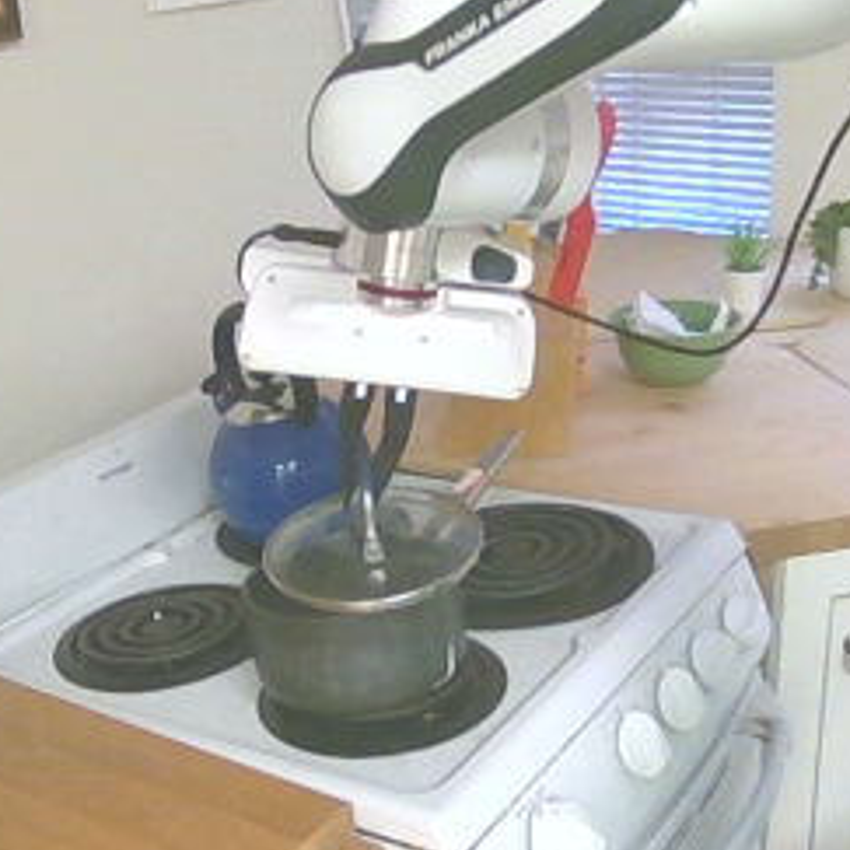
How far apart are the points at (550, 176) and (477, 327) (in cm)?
15.5
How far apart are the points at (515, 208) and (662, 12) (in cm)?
18.3
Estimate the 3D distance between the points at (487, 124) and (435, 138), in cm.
2.9
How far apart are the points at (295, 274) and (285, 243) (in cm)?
2.3
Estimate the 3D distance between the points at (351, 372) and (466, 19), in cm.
29.4
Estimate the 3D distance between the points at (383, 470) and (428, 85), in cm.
32.2
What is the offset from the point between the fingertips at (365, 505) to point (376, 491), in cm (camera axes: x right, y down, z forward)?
0.7, -1.0, -1.6
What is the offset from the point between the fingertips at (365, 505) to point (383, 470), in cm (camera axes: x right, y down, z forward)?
1.2, -2.4, -2.2
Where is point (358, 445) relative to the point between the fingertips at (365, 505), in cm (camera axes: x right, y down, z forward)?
-0.5, -4.1, -2.9
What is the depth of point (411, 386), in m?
0.95
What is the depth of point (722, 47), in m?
0.65
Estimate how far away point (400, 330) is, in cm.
93.5
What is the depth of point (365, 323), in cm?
93.3
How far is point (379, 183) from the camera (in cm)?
74.8
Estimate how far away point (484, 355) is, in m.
0.94
